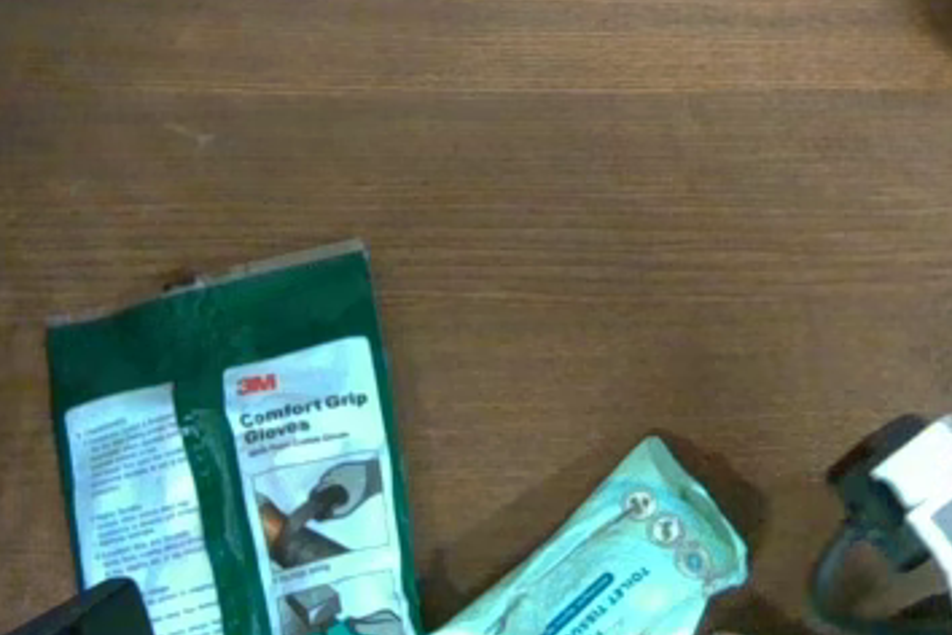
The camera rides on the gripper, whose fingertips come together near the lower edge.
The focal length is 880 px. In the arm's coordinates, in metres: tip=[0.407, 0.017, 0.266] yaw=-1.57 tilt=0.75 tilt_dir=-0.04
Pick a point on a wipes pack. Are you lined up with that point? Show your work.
Wipes pack: pixel (582, 622)
Going straight down, the gripper lands at: (555, 590)
Offset right in the image ≈ 0.009 m
Offset up in the image ≈ -0.011 m
Image right, in the arm's axes = (cos(yaw), sin(yaw)) = (cos(-1.57), sin(-1.57)) = (0.001, -1.000)
Image up, in the arm's axes = (-sin(yaw), cos(yaw)) = (1.000, 0.001)
Move = offset right × image right + offset up × image up = 0.009 × (0.001, -1.000) + (-0.011) × (1.000, 0.001) = (-0.011, -0.009) m
Target = tip + move = (0.407, 0.017) + (-0.011, -0.009) = (0.396, 0.008) m
Distance to move = √((-0.011)² + (-0.009)²) = 0.014 m
Lined up (within 0.02 m)? 0.014 < 0.02, so yes
